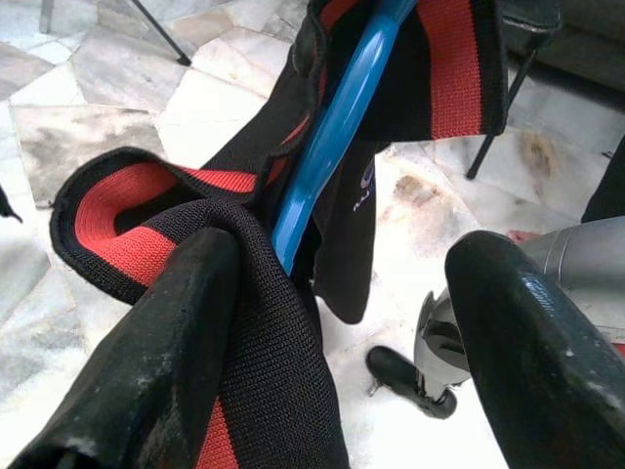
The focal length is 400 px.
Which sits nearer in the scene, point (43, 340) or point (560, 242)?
point (560, 242)

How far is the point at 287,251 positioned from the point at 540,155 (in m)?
1.225

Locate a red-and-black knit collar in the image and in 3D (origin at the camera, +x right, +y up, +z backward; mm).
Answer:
(126, 210), at (-50, 6, -103)

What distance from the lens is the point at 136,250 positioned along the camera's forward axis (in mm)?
91

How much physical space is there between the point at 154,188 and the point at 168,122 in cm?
101.7

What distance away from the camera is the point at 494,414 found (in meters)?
0.077

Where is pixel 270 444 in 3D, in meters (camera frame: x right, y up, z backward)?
(-0.010, -0.045, -0.086)

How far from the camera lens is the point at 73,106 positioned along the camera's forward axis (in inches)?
39.76

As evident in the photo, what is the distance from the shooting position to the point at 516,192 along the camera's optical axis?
1.050 meters

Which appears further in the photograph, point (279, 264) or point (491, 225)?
point (491, 225)

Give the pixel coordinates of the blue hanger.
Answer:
[336, 126]

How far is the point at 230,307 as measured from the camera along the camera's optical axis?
0.298ft

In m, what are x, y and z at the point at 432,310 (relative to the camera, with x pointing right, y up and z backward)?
(0.137, -0.090, -0.476)

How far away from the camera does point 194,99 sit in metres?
1.071

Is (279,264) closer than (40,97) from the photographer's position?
Yes

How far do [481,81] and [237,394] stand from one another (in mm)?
107

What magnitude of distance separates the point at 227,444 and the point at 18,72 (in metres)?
1.316

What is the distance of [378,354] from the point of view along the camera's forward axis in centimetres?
78.2

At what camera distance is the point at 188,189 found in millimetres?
106
